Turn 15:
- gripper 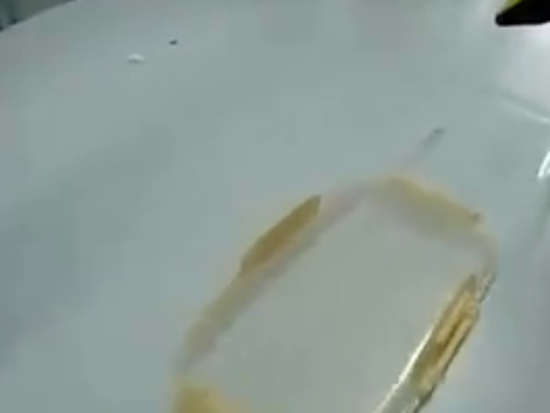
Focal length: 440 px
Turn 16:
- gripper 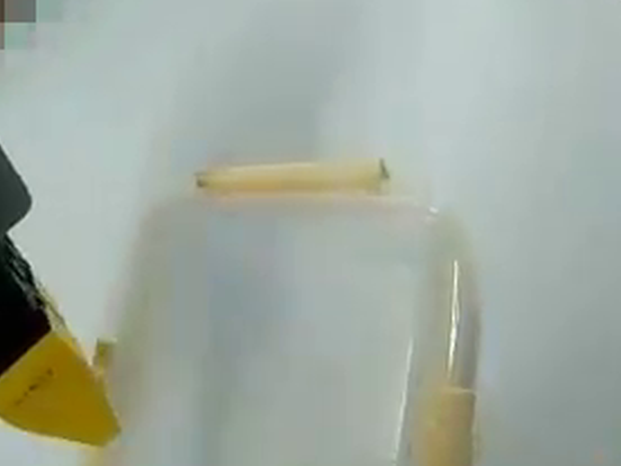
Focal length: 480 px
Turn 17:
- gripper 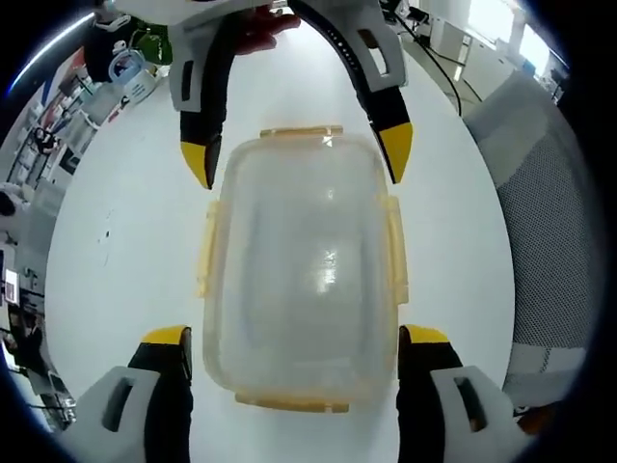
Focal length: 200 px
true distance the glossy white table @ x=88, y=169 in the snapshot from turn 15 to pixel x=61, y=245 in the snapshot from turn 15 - 8 cm
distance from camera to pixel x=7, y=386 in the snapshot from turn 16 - 9 cm
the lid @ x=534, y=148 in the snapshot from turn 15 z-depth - 32 cm
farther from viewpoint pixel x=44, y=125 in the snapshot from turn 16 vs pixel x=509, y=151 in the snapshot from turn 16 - pixel x=44, y=125 in the snapshot from turn 16
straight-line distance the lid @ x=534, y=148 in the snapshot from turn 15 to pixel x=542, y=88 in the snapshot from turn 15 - 15 cm
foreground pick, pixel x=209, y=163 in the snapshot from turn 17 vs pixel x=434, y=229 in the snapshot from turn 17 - pixel x=209, y=163 in the snapshot from turn 17
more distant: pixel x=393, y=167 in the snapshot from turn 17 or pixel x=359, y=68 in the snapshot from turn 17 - pixel x=393, y=167 in the snapshot from turn 17
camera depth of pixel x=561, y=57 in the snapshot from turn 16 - 21 cm
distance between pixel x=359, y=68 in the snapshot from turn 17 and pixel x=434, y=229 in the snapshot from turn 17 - 16 cm
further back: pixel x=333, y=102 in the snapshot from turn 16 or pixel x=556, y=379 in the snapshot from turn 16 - pixel x=333, y=102 in the snapshot from turn 16
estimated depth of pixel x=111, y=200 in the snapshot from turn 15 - 30 cm
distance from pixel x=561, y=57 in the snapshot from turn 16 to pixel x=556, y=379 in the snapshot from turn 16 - 16 cm
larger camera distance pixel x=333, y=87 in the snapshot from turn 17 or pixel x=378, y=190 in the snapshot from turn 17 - pixel x=333, y=87 in the snapshot from turn 17
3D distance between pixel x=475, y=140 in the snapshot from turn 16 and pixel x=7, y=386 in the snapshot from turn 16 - 20 cm
